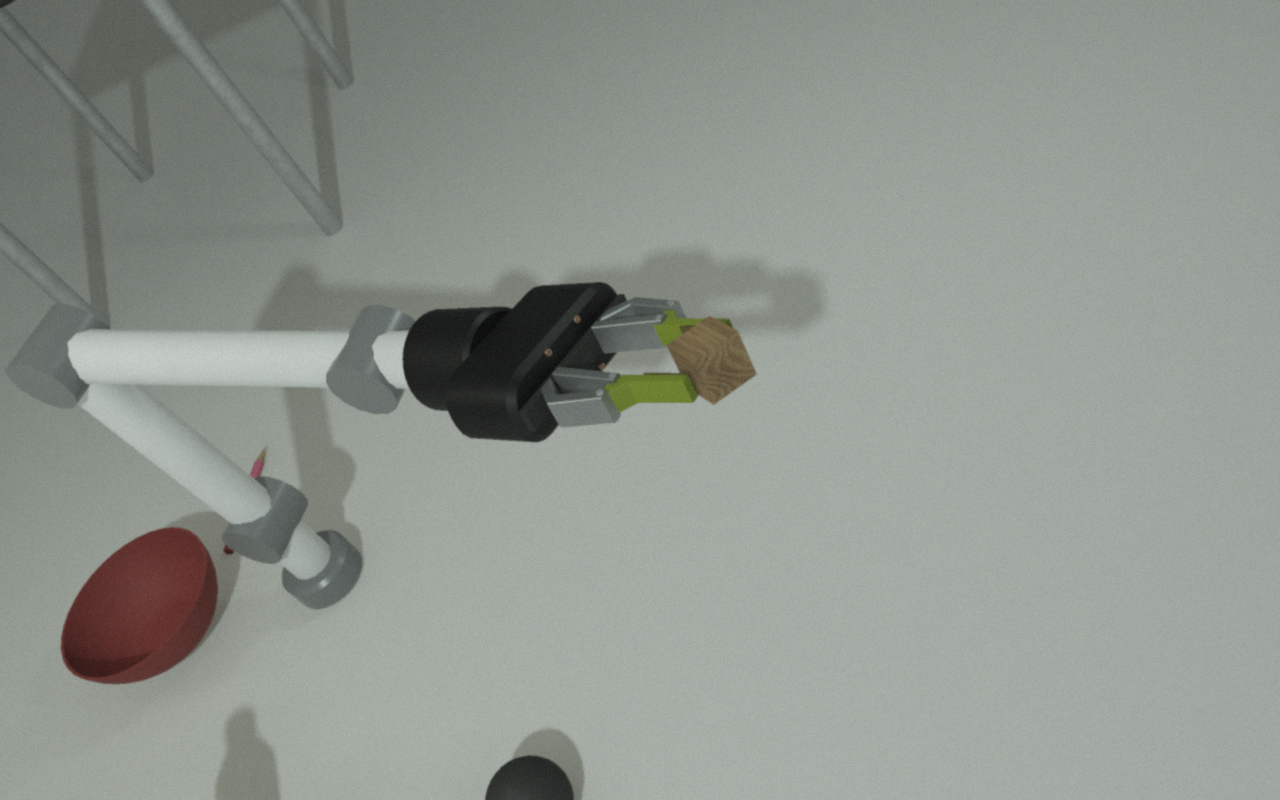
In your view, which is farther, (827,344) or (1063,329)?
(827,344)

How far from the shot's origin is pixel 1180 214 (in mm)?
989

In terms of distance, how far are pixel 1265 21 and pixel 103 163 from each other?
5.808ft

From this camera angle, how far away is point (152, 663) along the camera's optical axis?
1051 mm

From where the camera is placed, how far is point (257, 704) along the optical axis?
104.5 cm

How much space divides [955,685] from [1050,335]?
1.081ft

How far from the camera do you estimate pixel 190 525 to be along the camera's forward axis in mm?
1245

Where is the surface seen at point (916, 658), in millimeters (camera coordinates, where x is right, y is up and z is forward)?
(204, -191, 827)

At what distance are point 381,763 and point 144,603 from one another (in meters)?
0.385

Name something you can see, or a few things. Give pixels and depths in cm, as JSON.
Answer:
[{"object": "bowl", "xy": [141, 609], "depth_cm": 117.0}]

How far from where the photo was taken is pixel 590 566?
99.6 centimetres

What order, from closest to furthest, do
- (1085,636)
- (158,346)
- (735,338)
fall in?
1. (735,338)
2. (1085,636)
3. (158,346)

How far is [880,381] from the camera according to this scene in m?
1.001

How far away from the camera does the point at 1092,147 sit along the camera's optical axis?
1.079 m

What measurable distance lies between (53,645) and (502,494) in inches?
21.27

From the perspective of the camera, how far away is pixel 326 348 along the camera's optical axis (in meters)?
0.824

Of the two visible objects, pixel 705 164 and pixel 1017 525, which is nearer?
pixel 1017 525

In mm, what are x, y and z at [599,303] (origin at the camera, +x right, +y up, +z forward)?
(-26, 63, 731)
